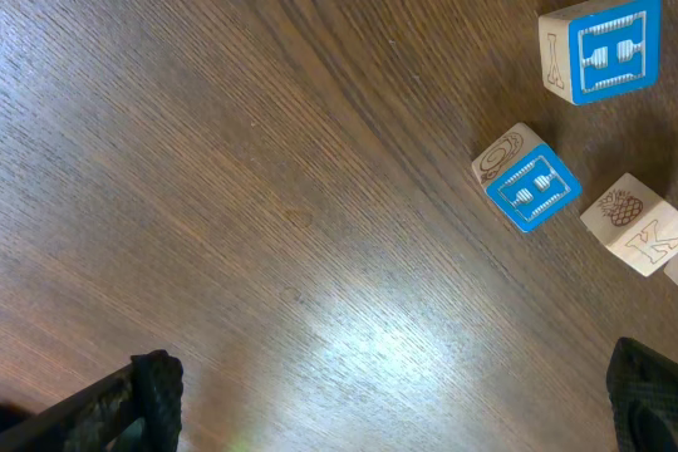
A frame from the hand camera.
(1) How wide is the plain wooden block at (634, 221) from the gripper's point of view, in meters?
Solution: About 0.040 meters
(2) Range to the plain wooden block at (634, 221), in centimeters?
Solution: About 17.5 centimeters
